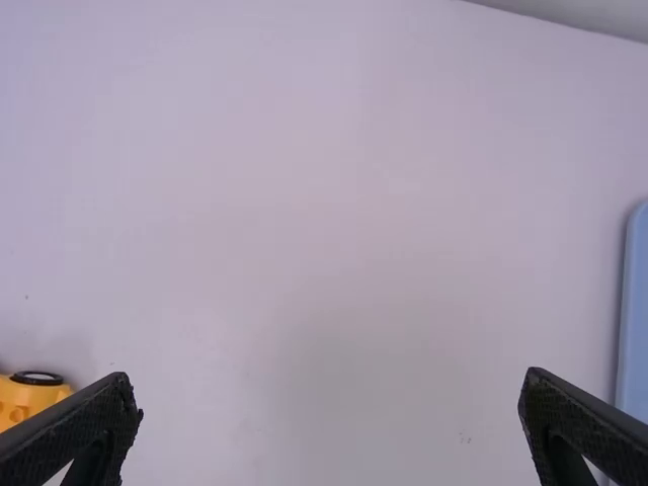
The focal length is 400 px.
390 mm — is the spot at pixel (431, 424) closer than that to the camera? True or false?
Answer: True
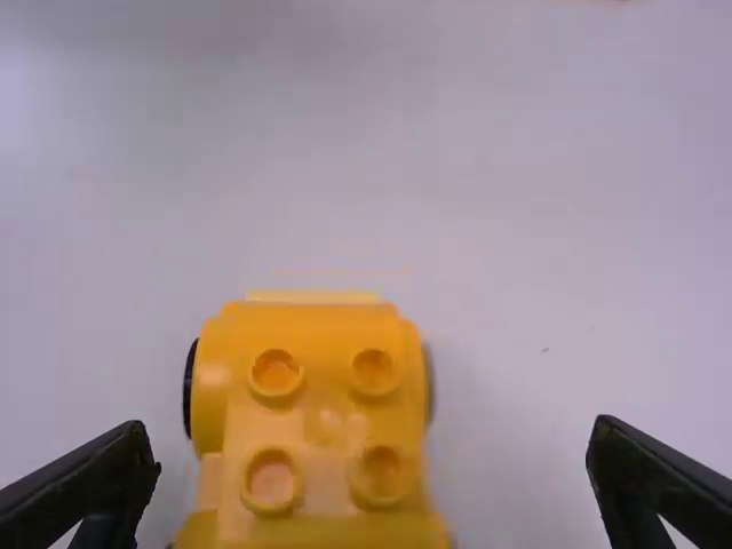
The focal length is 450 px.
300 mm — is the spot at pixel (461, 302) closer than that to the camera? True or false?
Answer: True
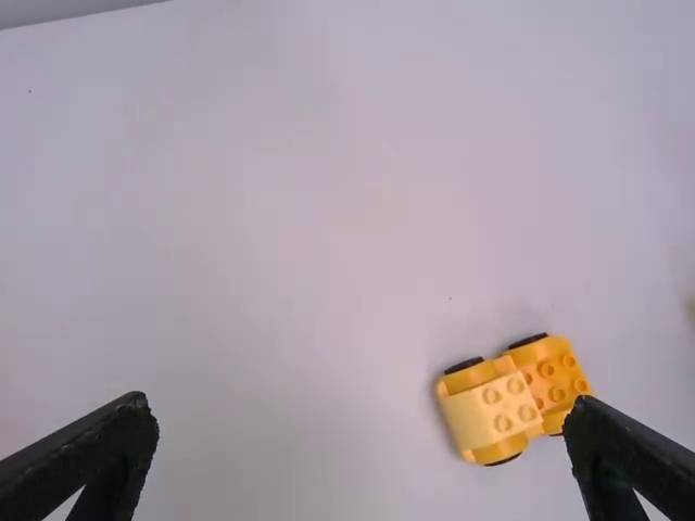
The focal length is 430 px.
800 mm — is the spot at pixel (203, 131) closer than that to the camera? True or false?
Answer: True
